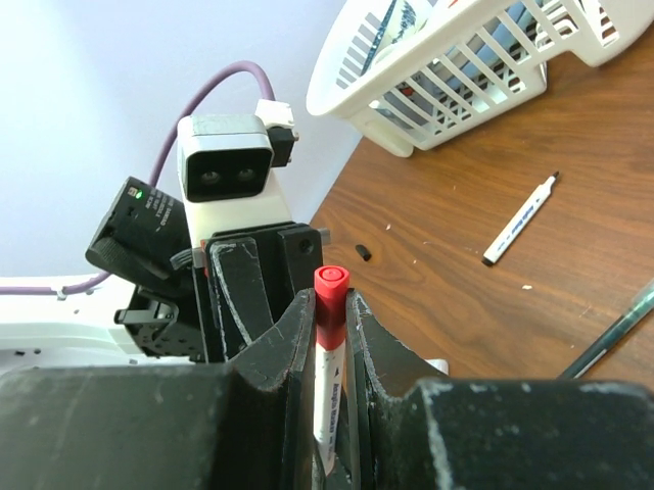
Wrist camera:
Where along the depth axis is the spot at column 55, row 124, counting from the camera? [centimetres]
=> about 57.8 centimetres
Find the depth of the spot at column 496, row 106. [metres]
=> about 0.458 metres
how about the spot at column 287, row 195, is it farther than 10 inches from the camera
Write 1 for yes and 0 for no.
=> 1
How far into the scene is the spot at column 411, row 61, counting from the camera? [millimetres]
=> about 409 millimetres
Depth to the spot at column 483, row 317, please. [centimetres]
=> about 38.5 centimetres
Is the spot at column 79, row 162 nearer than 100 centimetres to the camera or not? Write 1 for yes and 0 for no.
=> 1
